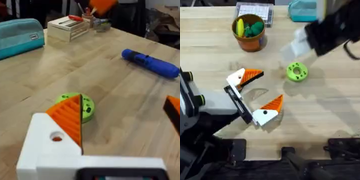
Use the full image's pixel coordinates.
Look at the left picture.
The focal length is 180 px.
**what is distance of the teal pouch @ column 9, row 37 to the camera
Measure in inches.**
About 21.7 in.

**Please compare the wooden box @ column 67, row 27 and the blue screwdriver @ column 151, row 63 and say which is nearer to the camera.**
The blue screwdriver.

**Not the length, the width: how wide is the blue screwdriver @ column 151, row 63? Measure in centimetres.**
About 4.5 cm.

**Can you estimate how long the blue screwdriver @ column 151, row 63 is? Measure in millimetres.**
About 209 mm.

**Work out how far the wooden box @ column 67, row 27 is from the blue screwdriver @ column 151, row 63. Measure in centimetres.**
About 35.6 cm.

